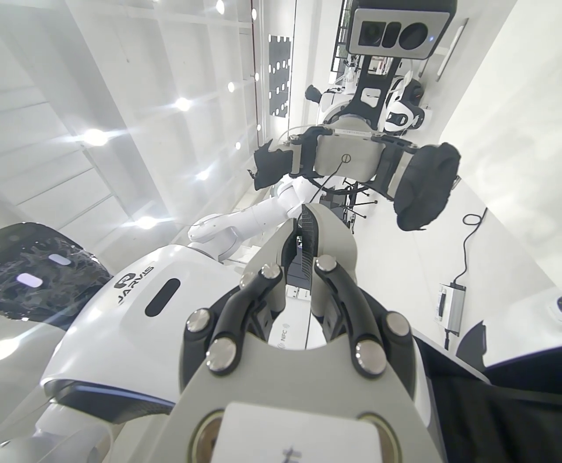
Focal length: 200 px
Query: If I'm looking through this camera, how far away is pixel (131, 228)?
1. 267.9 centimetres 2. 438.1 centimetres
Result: 2. 438.1 centimetres
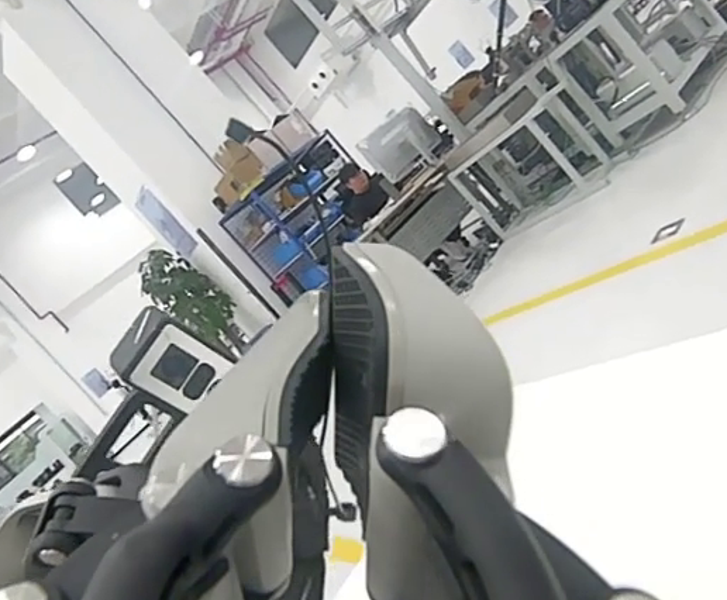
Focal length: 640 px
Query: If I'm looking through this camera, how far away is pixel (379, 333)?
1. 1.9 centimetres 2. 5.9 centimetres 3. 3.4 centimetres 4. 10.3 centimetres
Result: 4. 10.3 centimetres
